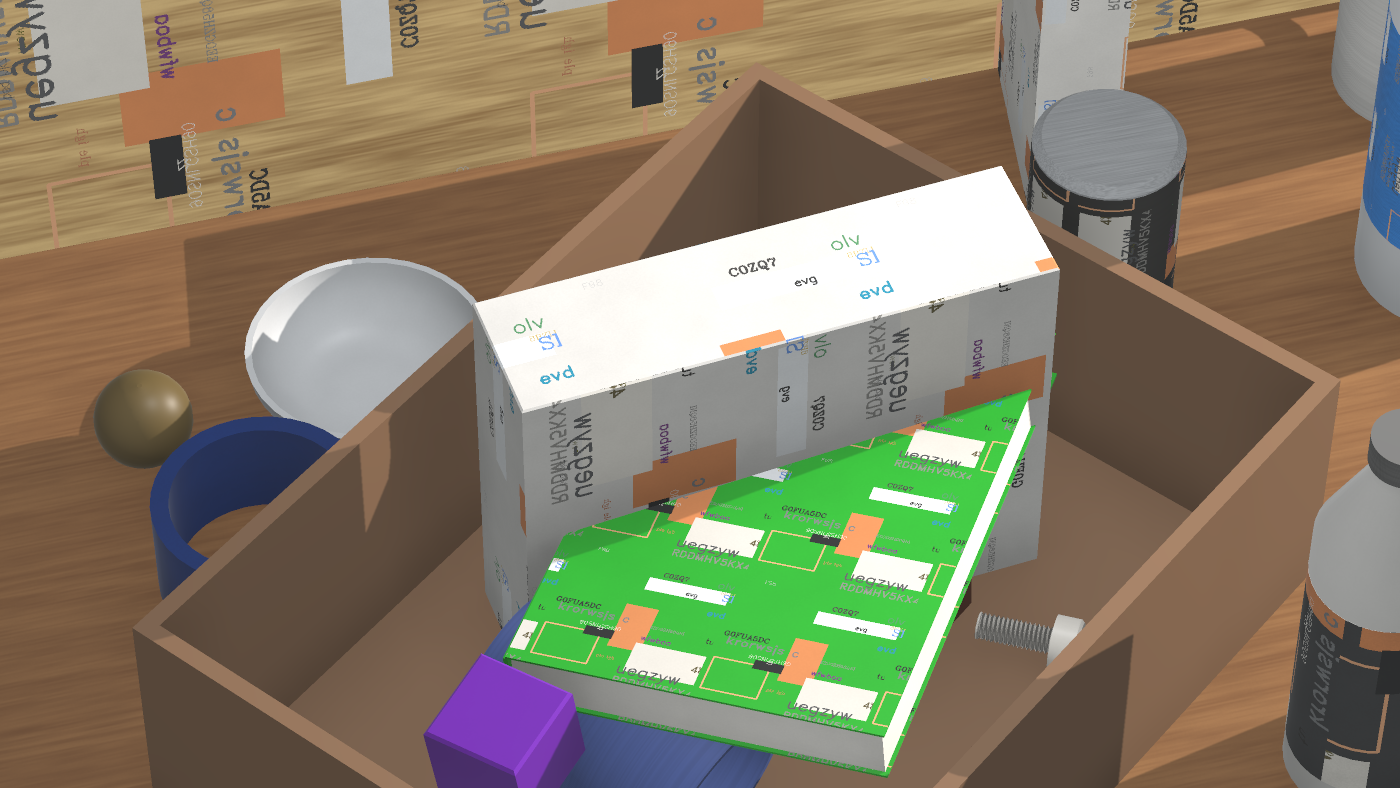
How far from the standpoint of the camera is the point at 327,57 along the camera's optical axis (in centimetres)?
258.9

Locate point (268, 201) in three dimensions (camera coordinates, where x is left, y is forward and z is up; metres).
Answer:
(0.224, 2.653, 0.100)

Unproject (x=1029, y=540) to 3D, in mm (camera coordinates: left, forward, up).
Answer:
(-139, 2159, -62)

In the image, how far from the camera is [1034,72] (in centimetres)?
225.7

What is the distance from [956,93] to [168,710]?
54.5 cm

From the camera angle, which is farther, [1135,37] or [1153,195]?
[1135,37]

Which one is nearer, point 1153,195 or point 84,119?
point 1153,195

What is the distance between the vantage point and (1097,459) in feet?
7.245

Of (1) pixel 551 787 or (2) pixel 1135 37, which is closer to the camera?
(1) pixel 551 787

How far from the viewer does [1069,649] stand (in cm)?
198.7

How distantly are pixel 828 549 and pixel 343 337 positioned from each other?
0.316 meters

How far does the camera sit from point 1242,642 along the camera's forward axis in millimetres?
2139

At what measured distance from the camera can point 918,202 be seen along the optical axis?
2061 millimetres

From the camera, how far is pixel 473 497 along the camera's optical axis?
2.164 metres

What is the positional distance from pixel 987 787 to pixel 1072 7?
0.409 metres

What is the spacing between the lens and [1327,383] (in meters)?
2.080

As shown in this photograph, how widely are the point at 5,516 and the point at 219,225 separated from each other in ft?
0.626
